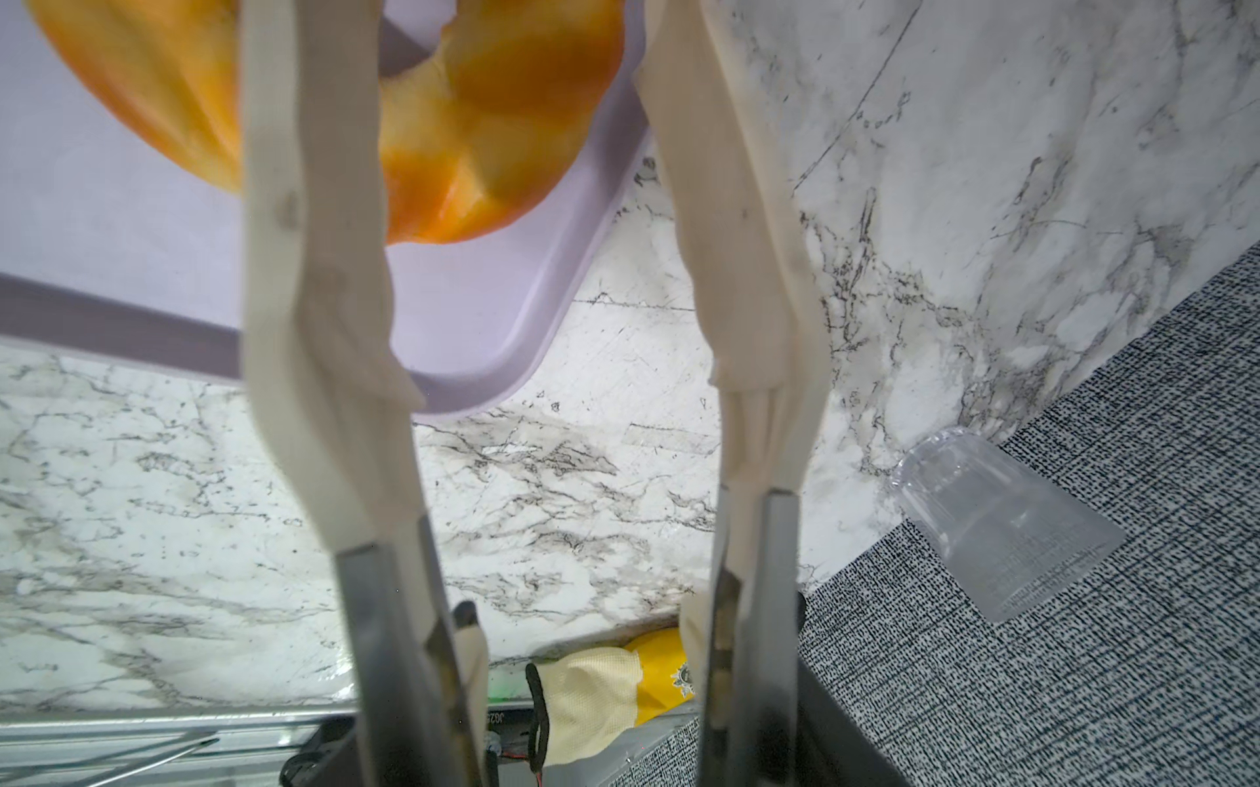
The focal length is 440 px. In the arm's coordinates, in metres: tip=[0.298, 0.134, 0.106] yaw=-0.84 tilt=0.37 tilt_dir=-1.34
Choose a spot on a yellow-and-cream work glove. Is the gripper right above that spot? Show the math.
Yellow-and-cream work glove: pixel (614, 687)
Where the gripper would land: (524, 369)
Error right in the image ≈ 0.031 m
Error up in the image ≈ -0.249 m
Image right, in the arm's axes = (cos(yaw), sin(yaw)) = (cos(-0.84), sin(-0.84)) = (0.667, -0.745)
Image up, in the arm's axes = (-sin(yaw), cos(yaw)) = (0.745, 0.667)
Move = error right · image right + error up · image up = 0.031 · (0.667, -0.745) + (-0.249) · (0.745, 0.667) = (-0.165, -0.189) m
Goal = tip + move = (0.298, 0.134) + (-0.165, -0.189) = (0.133, -0.055) m
Length of the move = √((-0.165)² + (-0.189)²) = 0.251 m
Lined up (within 0.02 m)? 0.251 ≥ 0.02, so no
